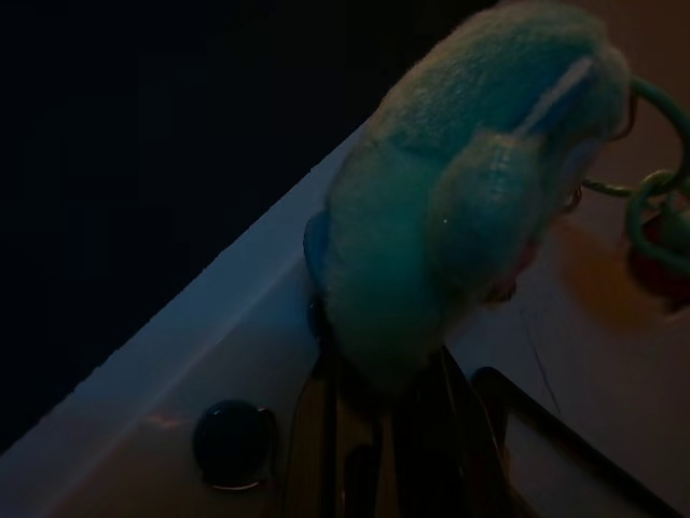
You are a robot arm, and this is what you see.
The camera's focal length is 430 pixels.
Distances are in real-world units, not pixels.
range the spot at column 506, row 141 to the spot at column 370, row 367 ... 4 centimeters
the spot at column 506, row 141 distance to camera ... 6 centimeters
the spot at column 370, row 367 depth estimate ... 7 centimeters
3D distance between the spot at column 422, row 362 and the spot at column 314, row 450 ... 2 centimeters
